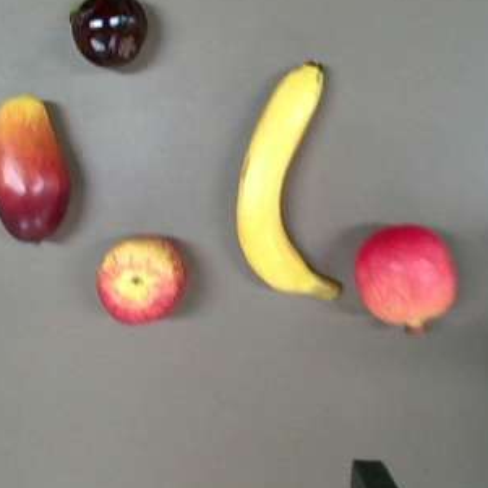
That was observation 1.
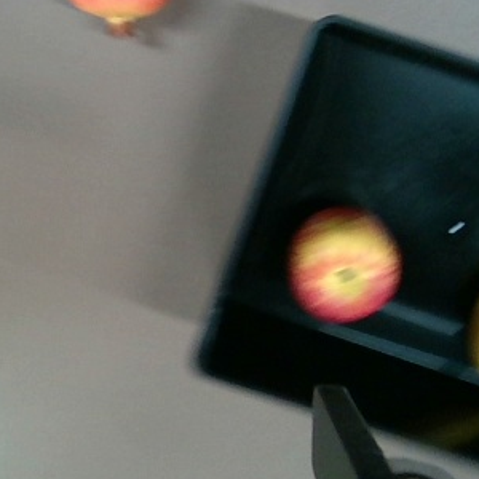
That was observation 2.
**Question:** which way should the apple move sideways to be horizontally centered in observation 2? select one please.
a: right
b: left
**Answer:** b: left

